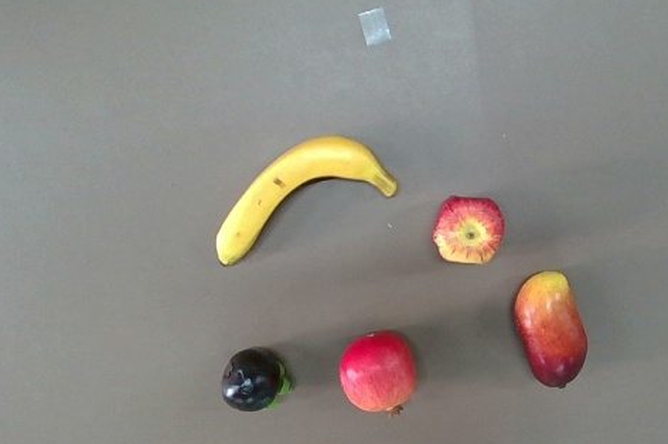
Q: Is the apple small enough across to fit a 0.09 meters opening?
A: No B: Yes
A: B
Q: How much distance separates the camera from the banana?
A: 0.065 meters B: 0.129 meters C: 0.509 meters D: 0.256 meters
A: C
